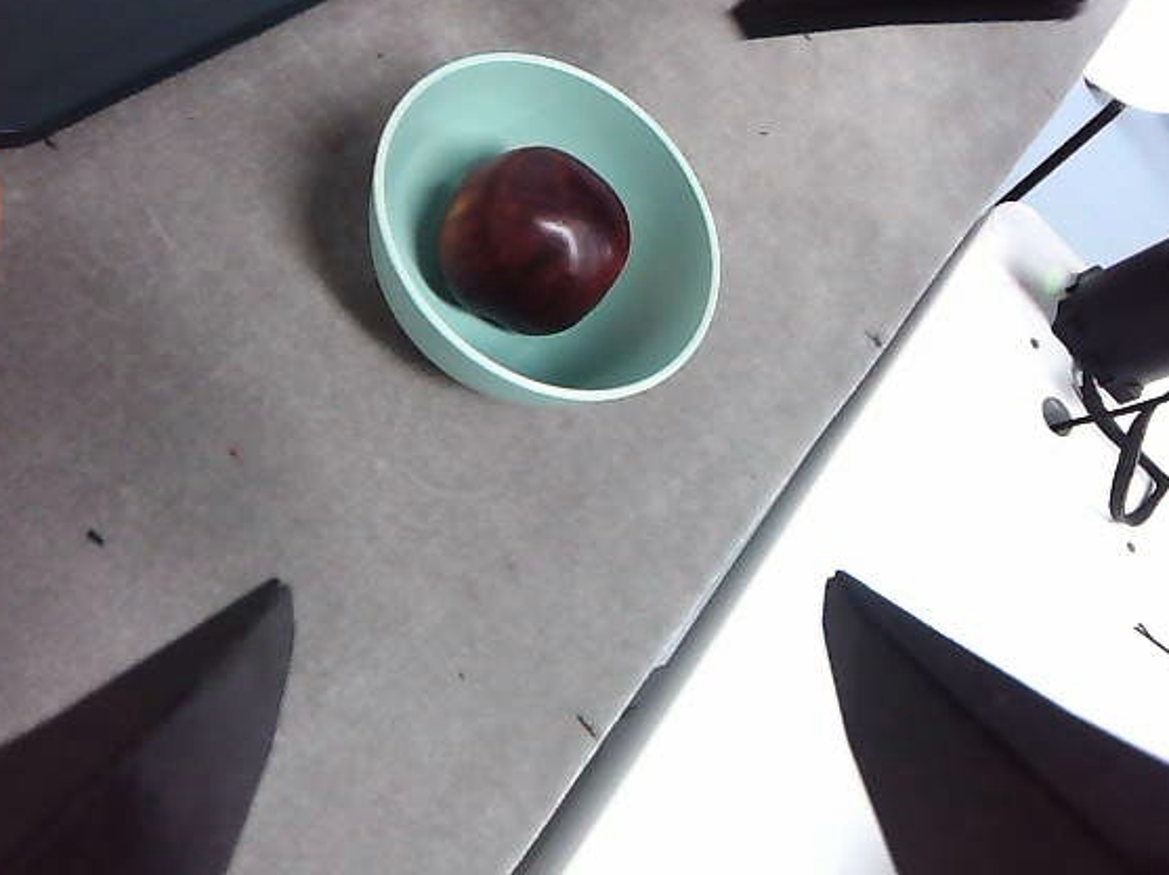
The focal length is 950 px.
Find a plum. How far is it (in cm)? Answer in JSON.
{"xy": [536, 240], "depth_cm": 29.6}
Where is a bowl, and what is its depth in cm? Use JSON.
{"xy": [670, 215], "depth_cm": 33.8}
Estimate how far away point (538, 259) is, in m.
0.298
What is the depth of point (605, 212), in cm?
30.7
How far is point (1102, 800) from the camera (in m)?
0.072
